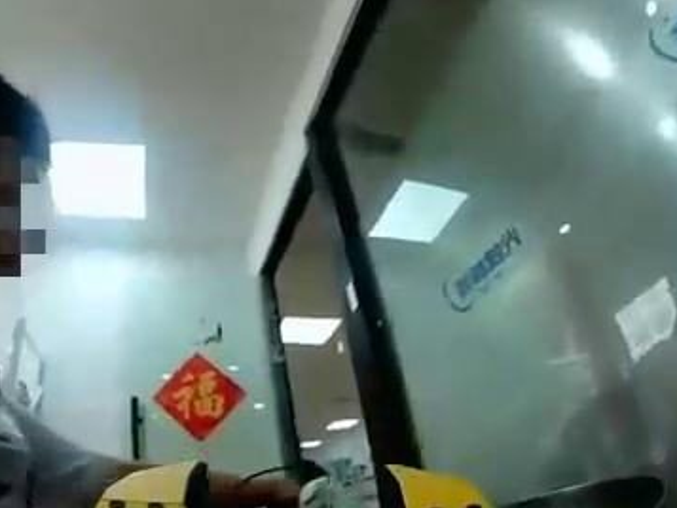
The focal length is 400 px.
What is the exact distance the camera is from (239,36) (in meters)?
1.242

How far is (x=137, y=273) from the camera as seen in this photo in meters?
2.011

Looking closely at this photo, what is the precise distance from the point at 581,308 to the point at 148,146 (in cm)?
164.0

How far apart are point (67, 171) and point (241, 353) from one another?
125.4 centimetres

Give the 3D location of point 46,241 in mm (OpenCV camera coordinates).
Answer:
(-1674, -96, 1878)

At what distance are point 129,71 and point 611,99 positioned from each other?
148.5 cm

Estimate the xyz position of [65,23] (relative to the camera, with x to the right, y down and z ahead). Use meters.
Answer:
(-0.929, -0.851, 1.007)

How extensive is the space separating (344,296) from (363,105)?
618mm

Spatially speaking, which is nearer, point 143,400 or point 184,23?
point 184,23

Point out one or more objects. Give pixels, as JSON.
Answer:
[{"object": "glass partition", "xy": [611, 192]}]

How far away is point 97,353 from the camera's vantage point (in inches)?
66.93

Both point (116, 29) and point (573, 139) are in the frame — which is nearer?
point (573, 139)

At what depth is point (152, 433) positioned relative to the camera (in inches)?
62.44

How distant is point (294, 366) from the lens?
1.913 meters

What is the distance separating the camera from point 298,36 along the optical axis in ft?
4.215

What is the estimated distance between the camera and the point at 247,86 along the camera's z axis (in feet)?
4.645

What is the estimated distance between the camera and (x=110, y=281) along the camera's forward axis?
76.22 inches

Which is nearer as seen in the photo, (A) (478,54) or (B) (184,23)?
(A) (478,54)
